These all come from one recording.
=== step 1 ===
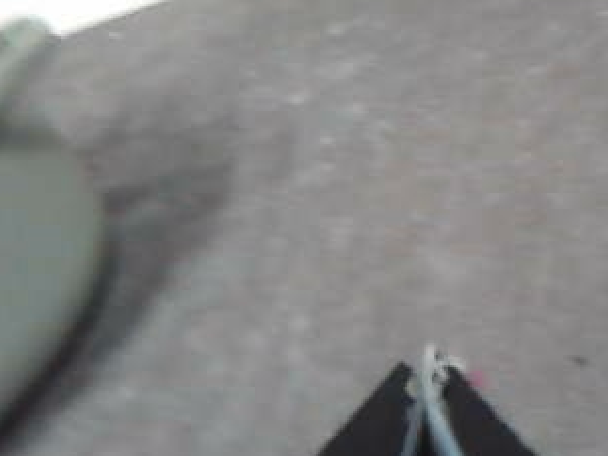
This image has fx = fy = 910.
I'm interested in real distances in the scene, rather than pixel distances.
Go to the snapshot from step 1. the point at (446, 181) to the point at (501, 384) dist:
126 mm
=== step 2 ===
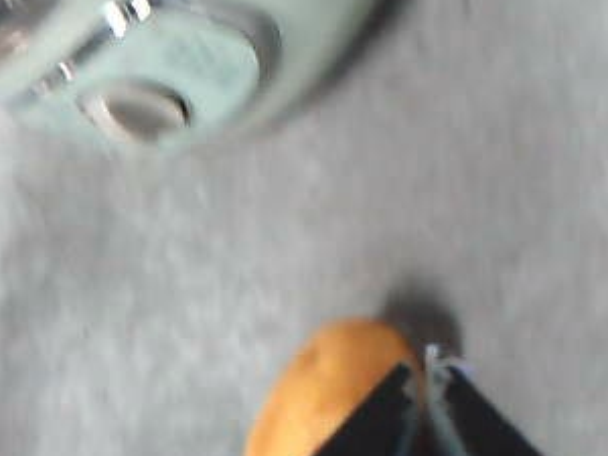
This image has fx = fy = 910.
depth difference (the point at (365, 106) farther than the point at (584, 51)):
82 mm
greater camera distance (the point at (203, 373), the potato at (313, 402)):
the point at (203, 373)
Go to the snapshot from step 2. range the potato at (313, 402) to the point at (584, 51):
160 mm
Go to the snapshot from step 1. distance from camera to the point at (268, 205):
443 mm
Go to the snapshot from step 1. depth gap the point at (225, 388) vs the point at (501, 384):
60 mm
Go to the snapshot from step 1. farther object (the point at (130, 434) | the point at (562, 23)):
the point at (562, 23)
